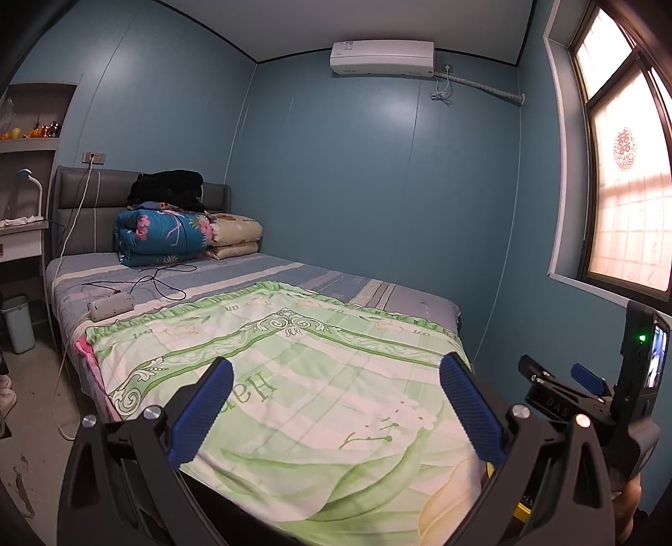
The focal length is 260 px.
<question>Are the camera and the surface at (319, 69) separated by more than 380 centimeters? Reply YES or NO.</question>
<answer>NO</answer>
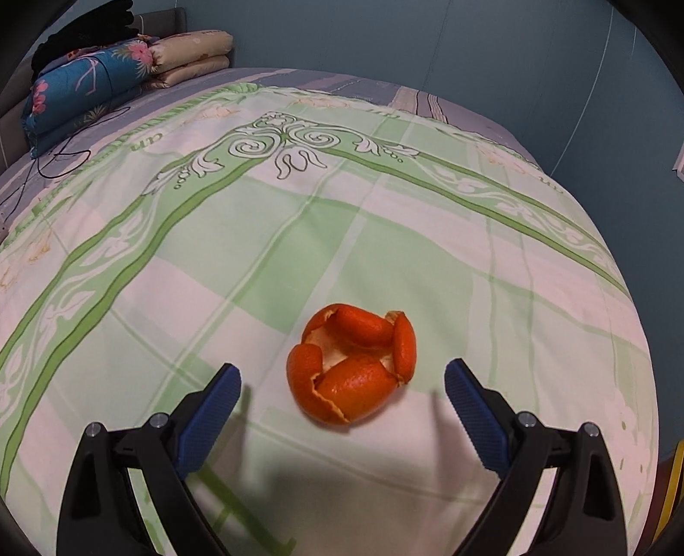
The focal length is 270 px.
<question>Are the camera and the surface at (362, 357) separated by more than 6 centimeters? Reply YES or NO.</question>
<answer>YES</answer>
